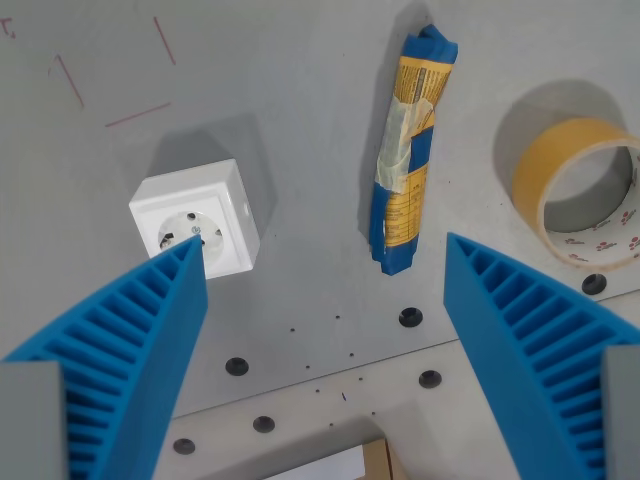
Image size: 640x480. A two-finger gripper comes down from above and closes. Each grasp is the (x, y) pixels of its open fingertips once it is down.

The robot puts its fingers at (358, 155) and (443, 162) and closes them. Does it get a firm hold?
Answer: Yes

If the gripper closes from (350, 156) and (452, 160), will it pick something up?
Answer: Yes

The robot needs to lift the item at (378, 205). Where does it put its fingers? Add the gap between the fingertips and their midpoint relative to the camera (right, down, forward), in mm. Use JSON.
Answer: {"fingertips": [[359, 153], [443, 160]], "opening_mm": 56, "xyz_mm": [51, -58, 394]}

